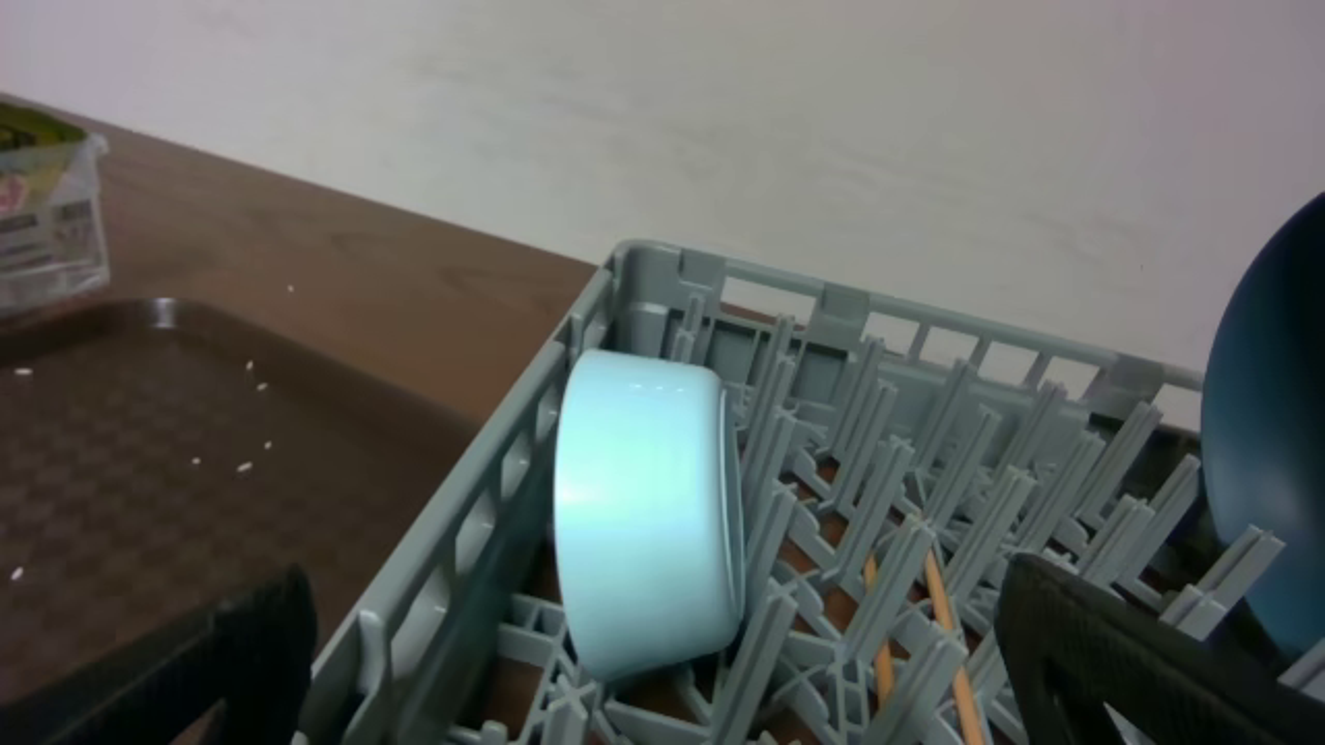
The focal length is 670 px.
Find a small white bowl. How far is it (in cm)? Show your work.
Pixel: (651, 534)
Edge pixels: (639, 356), (656, 666)
Apparent size = sqrt((656 - 639)^2 + (666 - 356)^2) = 310 px
Actual size: about 10.3 cm
Depth = focal length * actual size / apparent size = 670 * 10.3 / 310 = 22.3 cm
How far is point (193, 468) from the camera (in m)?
0.32
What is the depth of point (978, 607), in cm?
32.5
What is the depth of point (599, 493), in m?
0.20
